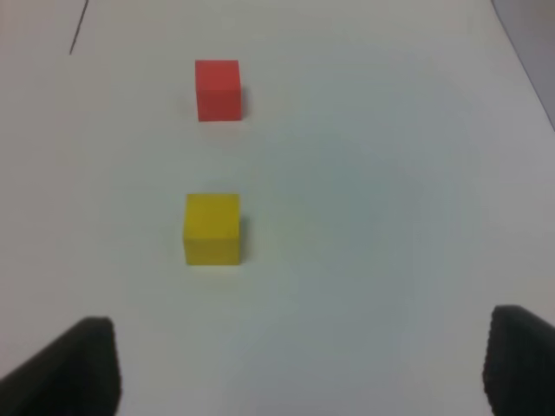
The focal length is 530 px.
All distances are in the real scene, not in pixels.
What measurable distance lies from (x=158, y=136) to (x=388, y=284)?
247 millimetres

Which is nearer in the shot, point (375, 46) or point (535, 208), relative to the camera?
point (535, 208)

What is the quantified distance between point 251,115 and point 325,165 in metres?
0.094

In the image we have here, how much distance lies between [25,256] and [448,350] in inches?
12.56

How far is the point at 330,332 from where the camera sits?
0.379 m

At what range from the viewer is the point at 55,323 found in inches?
14.63

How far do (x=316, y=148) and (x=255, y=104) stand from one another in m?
0.082

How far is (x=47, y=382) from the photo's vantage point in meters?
0.089

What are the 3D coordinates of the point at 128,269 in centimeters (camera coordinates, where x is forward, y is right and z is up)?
(40.2, -11.4, -4.6)

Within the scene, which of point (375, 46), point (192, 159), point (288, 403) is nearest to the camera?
point (288, 403)

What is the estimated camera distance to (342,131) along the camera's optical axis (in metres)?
0.510

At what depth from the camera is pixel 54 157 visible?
1.532 feet

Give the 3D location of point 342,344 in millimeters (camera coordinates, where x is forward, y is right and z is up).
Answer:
(374, 45, -96)

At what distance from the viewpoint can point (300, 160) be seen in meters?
0.482

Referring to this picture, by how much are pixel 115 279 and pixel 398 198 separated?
0.797 feet

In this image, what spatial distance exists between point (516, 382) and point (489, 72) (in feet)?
1.769

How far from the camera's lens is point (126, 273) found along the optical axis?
1.311ft

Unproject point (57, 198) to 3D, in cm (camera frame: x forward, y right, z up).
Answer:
(43.9, -18.3, 0.8)

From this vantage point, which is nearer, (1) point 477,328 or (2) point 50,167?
(1) point 477,328

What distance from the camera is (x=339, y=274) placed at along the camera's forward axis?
0.410m

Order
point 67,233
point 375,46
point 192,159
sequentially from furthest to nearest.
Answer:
point 375,46, point 192,159, point 67,233

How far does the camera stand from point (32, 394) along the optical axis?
8.5cm

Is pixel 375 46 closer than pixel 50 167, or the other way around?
pixel 50 167
